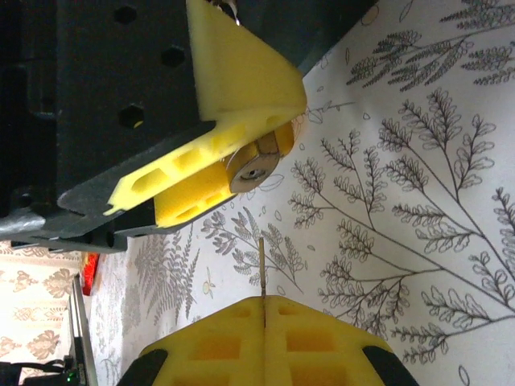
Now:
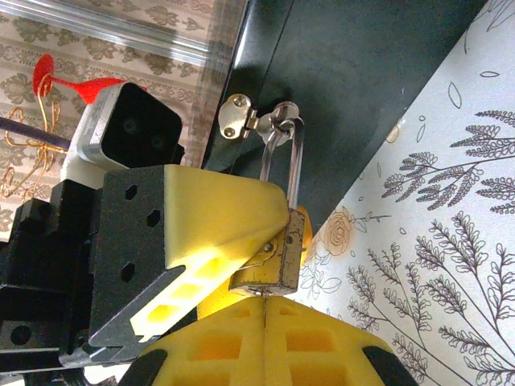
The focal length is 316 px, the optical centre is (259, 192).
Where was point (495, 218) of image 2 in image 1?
[477, 90]
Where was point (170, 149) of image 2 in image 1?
out of view
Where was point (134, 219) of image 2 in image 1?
moved
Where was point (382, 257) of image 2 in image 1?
[337, 146]
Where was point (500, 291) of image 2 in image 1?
[468, 161]
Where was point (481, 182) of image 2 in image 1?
[469, 55]
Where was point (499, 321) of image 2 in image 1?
[461, 190]
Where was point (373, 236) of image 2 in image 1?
[330, 125]
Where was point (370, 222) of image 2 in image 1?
[328, 112]
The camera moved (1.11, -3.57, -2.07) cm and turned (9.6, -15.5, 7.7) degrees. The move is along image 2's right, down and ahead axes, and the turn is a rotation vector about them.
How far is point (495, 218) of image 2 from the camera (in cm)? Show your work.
In image 1: (477, 90)
Lens distortion: small
With the camera's turn undone = (477, 90) rotated by (-9.6, 15.5, -7.7) degrees = (600, 88)
Shift in y = 88 - 218 = -130 px
Pixels from centre = 88 - 192 = -104 px
Depth = (focal length * move down - pixels from centre * move ahead) / shift = (316 * (-3.57) - (-104) * (-2.07)) / (-130) = (-1128.12 - 215.28) / (-130) = -1343.4 / (-130) = 10.3 cm
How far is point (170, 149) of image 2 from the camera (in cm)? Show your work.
In image 1: out of view, so can't triangulate
Depth ≈ 17.6 cm
